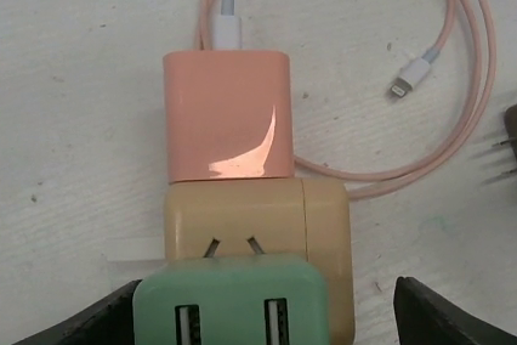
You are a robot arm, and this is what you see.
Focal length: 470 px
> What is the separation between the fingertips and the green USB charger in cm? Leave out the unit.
4.5
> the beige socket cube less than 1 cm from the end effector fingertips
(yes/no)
No
